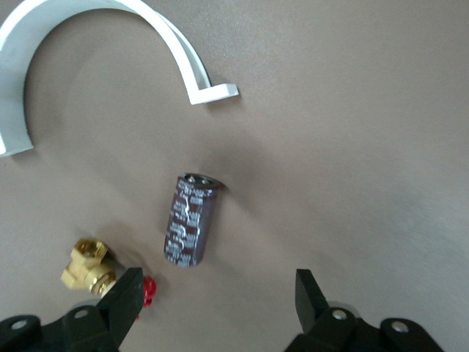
What's the camera's distance to the white curved strip (centimeters)?
Answer: 19.0
What vertical correction in the tool frame aligns the tool tip with the dark brown electrolytic capacitor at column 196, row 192 (centimeters)?
Answer: 5.1 up
Check the wrist cam and decide if the hand goes up or down to aim at the white curved strip.
Answer: up
